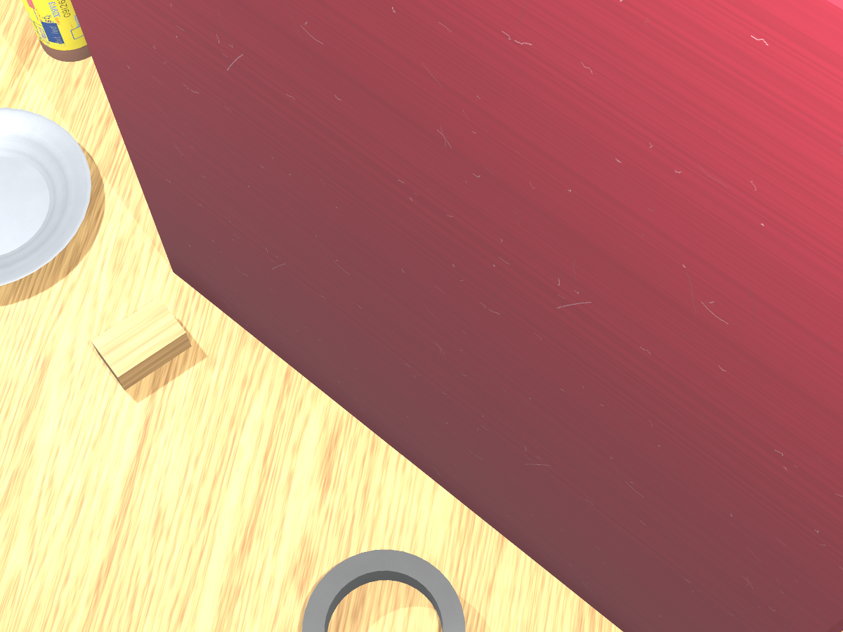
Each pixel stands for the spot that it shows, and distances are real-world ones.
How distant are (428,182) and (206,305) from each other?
432mm

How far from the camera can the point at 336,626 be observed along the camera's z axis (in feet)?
2.720

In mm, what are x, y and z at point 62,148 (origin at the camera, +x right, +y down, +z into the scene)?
(-279, -130, 979)

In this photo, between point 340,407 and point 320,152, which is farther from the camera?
point 340,407

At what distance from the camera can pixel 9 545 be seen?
0.854 metres

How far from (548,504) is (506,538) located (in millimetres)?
121

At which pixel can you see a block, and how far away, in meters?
(141, 343), 0.895 meters

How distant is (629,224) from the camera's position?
17.77 inches

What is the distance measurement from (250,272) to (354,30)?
0.346 metres

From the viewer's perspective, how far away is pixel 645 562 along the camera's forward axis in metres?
0.699

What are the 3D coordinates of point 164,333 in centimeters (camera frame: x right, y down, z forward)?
(-18.4, 1.2, 89.9)

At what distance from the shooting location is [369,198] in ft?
1.949

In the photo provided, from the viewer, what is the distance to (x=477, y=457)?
0.769 m

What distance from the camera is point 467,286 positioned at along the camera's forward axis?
23.23 inches

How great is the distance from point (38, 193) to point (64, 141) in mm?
45

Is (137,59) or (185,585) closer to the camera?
(137,59)

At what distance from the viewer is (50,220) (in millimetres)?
960
